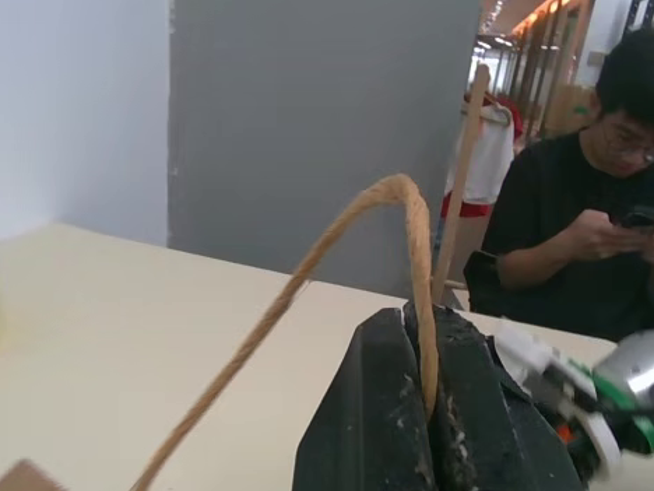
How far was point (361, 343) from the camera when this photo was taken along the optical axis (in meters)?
0.075

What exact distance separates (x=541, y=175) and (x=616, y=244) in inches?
8.04

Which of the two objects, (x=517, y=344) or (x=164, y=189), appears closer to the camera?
(x=517, y=344)

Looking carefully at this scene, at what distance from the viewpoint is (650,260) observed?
34.42 inches

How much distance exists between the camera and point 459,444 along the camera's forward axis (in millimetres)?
59

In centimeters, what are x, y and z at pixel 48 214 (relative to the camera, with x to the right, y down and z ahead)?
(-37.8, -4.1, 78.1)

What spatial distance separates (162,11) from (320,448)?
3.199 feet

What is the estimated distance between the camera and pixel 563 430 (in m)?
0.295

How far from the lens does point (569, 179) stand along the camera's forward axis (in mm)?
978

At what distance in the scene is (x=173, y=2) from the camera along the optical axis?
93.3 centimetres

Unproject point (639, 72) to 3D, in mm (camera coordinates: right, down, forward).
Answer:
(493, -275, 852)

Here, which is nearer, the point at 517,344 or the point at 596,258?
the point at 517,344

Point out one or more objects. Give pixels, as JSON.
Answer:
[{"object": "seated person", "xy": [618, 211]}]

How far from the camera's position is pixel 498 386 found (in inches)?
2.61

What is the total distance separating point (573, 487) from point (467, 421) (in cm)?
1.3

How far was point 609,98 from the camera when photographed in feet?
2.874
